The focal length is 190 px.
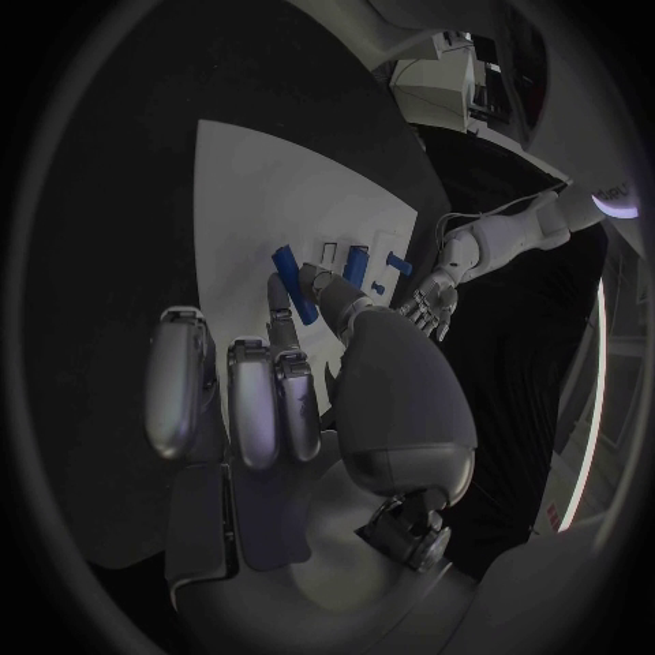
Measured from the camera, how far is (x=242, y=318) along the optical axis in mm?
158

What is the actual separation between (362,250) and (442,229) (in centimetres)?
53.7

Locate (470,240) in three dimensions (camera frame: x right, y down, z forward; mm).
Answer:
(348, -163, 335)

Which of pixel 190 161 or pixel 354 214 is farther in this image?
pixel 354 214

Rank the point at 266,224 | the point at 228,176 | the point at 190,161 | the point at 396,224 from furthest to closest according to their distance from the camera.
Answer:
the point at 396,224 > the point at 266,224 > the point at 228,176 > the point at 190,161

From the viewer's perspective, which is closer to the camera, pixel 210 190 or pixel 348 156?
pixel 210 190

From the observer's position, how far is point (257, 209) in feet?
0.420

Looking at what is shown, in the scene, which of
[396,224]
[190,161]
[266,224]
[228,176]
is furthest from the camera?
[396,224]

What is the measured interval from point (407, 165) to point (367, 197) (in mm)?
123

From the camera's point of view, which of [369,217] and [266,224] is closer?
[266,224]

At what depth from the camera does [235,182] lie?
0.352 feet

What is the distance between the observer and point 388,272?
1.073ft

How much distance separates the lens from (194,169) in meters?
0.085

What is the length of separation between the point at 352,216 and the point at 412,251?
26.7cm

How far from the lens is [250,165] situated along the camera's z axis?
109 millimetres

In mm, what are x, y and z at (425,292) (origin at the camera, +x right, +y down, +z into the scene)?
(231, -62, 376)

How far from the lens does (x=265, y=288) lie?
0.164 meters

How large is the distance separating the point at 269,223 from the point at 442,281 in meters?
0.394

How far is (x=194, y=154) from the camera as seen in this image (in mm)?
81

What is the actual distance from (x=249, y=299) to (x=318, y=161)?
0.399 ft

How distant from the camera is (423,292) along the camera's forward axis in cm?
37.7

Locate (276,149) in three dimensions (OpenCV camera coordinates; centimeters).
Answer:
(-3.7, -11.2, 11.7)

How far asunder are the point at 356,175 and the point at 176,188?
0.597 feet
